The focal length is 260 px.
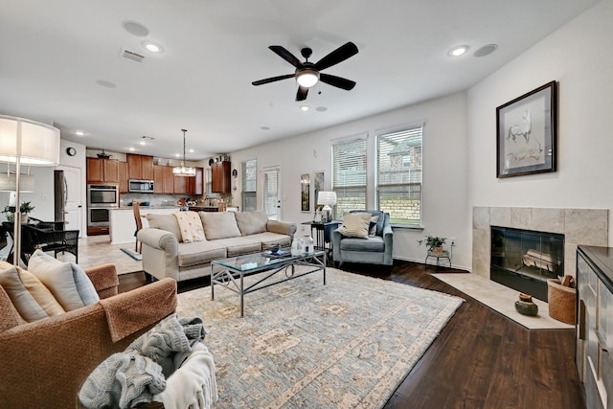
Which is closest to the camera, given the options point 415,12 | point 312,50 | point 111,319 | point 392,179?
point 111,319

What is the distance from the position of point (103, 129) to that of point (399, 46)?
6.12 metres

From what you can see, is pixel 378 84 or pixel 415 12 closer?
pixel 415 12

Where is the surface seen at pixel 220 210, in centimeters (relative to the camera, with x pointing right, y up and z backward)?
(-244, -16, -735)

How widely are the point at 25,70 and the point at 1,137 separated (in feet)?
8.03

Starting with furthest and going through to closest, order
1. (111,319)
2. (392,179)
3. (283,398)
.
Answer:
(392,179)
(283,398)
(111,319)

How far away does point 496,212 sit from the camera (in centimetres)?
333

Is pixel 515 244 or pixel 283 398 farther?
pixel 515 244

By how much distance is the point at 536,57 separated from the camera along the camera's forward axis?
274 centimetres

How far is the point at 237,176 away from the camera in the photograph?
814cm

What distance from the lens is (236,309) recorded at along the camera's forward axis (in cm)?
248

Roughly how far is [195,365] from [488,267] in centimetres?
384

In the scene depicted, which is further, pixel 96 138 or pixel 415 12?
pixel 96 138

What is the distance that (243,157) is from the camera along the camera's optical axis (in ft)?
25.7

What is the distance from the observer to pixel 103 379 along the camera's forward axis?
0.76 m

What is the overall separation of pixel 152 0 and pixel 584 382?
3.88 metres

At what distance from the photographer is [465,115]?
12.7 feet

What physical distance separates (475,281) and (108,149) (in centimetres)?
972

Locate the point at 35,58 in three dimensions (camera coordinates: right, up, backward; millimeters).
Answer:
(-2963, 1594, -2832)

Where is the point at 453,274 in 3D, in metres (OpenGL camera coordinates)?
(2.09, -0.99, -3.67)

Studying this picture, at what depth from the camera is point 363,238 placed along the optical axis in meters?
3.99

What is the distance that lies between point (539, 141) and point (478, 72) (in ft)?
3.84

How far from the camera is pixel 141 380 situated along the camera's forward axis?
0.73 m
